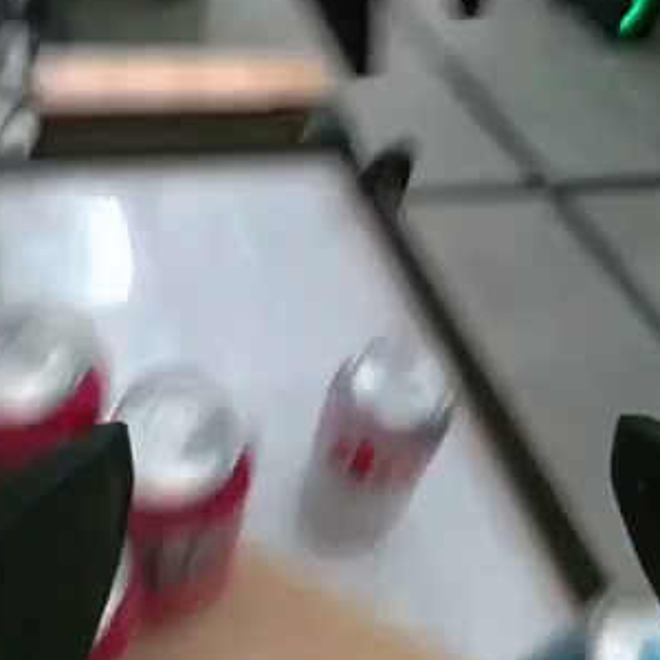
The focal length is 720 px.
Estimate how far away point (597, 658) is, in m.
0.228
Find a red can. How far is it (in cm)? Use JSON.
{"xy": [23, 381], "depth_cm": 27.4}
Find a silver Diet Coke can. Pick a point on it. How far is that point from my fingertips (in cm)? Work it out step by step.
Where the fingertips would meet: pixel (369, 466), depth: about 10.9 cm
Silver Diet Coke can: pixel (388, 403), depth: about 35.4 cm
Forward = object depth - fingertip depth = 35.4 - 10.9 = 24.5 cm
Right of the fingertips: about 3.3 cm
Down from the fingertips: about 1.1 cm
Total distance = sqrt(forward^2 + right^2 + down^2) = sqrt(24.5^2 + 3.3^2 + 1.1^2) = 24.7 cm
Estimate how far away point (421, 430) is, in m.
0.350
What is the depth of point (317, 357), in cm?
52.4
